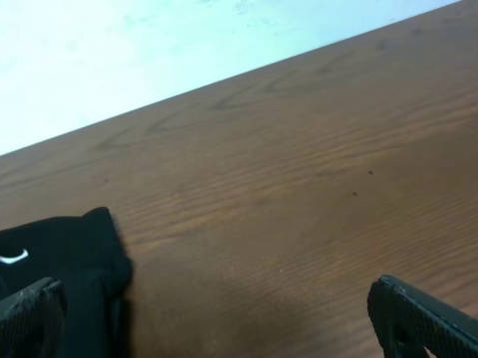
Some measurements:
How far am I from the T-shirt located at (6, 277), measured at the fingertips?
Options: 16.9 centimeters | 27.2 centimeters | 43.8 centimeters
27.2 centimeters
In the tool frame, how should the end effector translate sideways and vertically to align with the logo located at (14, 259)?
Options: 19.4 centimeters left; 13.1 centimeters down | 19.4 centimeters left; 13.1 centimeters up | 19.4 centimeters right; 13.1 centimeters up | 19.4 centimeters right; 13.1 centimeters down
19.4 centimeters left; 13.1 centimeters down
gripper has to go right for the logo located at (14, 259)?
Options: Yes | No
No
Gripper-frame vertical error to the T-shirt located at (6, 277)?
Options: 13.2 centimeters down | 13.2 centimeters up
13.2 centimeters down
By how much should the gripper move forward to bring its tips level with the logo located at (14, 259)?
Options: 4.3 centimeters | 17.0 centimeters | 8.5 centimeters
17.0 centimeters
